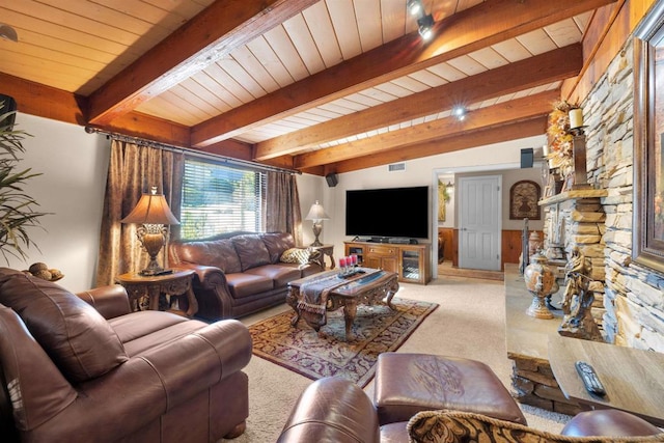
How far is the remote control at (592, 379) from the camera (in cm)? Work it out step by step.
Edge pixels: (580, 360), (599, 397)
Real size across the view ≈ 13.8 cm
Apparent size = sqrt((599 - 580)^2 + (397 - 360)^2) = 42 px
Focal length ≈ 280 px
Depth = focal length * real size / apparent size = 280 * 13.8 / 42 = 92.0 cm
